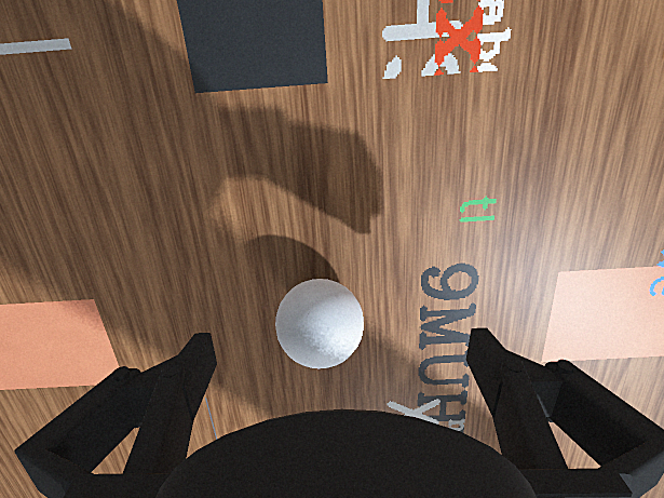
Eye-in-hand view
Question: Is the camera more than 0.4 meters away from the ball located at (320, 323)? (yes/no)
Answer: No.

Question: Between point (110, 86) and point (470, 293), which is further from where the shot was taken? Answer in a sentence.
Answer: It would be point (470, 293).

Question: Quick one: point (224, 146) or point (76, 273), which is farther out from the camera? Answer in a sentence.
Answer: Point (76, 273) is further away.

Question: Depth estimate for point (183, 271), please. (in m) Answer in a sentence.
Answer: It's about 0.180 meters away.

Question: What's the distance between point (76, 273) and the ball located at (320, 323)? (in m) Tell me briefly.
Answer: Just about 0.126 meters.

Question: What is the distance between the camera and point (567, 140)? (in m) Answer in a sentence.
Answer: It's 0.155 meters away.

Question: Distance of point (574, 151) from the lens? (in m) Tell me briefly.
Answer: Somewhere near 0.156 meters.

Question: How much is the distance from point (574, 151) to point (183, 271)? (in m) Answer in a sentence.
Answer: It comes to 0.185 meters.

